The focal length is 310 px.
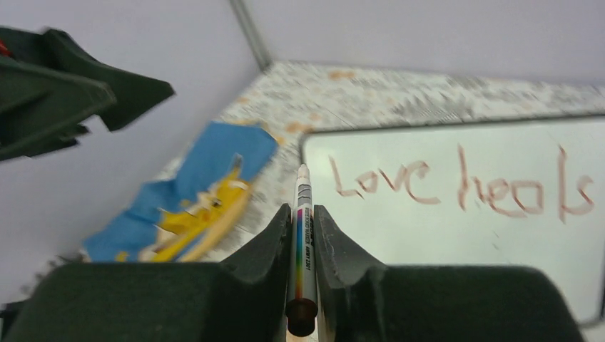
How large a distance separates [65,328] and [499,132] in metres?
0.329

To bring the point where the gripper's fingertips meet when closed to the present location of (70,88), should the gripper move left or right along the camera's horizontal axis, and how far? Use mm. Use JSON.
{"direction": "left", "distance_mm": 146}

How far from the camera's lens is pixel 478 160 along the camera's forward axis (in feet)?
0.972

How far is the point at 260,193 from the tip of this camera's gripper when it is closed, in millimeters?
450

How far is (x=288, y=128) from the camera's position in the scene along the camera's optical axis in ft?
2.292

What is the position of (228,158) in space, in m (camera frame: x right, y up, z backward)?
(-0.165, 0.034, -0.661)

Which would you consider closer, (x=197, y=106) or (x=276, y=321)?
(x=276, y=321)

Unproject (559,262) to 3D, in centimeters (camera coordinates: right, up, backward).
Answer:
(24.3, -8.4, -29.2)

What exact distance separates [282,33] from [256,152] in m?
0.395

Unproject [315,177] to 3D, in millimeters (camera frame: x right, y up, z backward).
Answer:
(12, -4, -371)

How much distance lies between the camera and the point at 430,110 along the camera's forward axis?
0.600 meters

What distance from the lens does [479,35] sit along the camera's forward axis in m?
0.566

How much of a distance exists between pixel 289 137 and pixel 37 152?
49.3cm

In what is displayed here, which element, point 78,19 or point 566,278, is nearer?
point 566,278

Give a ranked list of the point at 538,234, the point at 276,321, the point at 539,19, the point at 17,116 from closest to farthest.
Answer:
the point at 276,321 < the point at 17,116 < the point at 538,234 < the point at 539,19

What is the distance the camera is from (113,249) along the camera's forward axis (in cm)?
57.7

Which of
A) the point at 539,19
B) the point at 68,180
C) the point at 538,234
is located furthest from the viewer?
the point at 68,180

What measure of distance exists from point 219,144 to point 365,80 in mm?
375

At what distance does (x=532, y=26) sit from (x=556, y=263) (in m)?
0.424

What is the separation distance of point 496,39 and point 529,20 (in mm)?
56

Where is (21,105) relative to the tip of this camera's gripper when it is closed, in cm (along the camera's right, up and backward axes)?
(-17.6, 6.1, -4.0)

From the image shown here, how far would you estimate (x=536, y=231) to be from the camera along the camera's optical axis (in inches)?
11.50

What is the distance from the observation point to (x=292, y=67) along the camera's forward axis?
88.1cm

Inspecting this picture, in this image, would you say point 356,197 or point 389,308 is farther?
point 356,197

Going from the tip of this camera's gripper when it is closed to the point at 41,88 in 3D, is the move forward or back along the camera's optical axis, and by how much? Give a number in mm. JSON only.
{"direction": "forward", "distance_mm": 39}

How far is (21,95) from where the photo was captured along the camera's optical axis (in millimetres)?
188

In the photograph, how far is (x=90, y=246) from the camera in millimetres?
605
